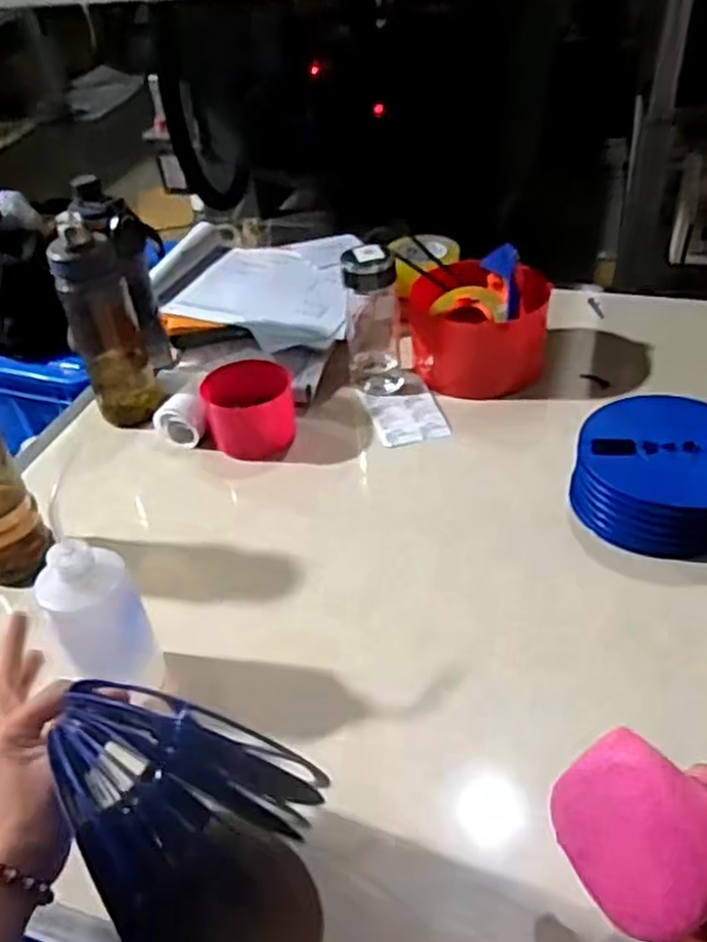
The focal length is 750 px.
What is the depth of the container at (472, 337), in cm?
96.0
